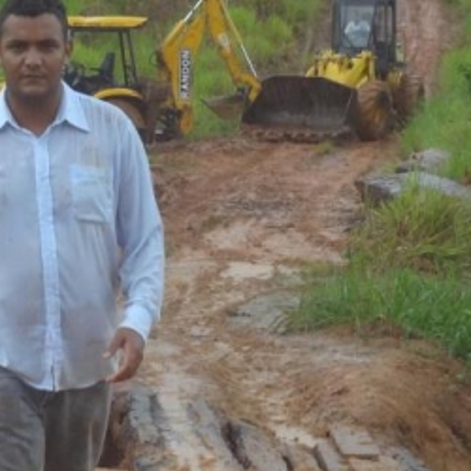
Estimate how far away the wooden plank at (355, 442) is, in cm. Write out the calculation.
Edges: (332, 442), (378, 445)
Physical span ≈ 25.9 cm
Span in pixels = √((378 - 332)² + (445 - 442)²) = 46 px
Focal length ≈ 1710 px
Depth = focal length · physical span / span in pixels = 1710 · 25.9 / 46 = 962.8 cm
